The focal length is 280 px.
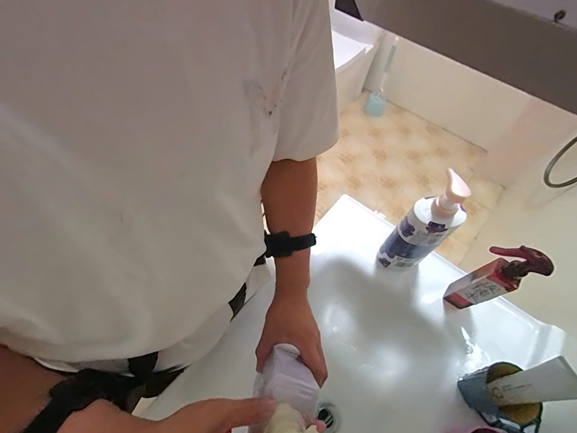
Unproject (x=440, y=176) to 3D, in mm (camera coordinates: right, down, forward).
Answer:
(886, -235, 1613)

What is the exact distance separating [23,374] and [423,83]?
79.04 inches

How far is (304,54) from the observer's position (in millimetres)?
256

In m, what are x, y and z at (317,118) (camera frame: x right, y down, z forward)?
(0.037, -0.123, 0.346)

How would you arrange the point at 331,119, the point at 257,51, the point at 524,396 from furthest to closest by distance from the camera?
the point at 524,396 → the point at 331,119 → the point at 257,51

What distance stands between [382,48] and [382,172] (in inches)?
31.37

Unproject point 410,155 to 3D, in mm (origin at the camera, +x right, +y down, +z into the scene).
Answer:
(772, -389, 1755)

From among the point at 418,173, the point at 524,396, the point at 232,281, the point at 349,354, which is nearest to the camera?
the point at 232,281

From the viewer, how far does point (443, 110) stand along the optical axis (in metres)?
1.678

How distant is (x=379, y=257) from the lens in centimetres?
60.4

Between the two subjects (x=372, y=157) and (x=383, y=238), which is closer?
(x=383, y=238)

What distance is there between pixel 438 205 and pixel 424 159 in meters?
1.467

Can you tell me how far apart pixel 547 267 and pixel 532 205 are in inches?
51.15

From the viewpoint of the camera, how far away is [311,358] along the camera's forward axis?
14.42 inches

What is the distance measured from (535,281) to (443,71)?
3.926 feet

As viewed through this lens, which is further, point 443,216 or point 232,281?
point 443,216

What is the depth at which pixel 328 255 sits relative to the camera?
655 millimetres

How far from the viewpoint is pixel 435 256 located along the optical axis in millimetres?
617

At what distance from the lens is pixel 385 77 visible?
1.840 m

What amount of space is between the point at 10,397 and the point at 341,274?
1.824 feet

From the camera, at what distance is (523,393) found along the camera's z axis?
15.86 inches

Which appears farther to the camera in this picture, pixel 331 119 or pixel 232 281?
pixel 331 119

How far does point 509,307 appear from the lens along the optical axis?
0.545 meters
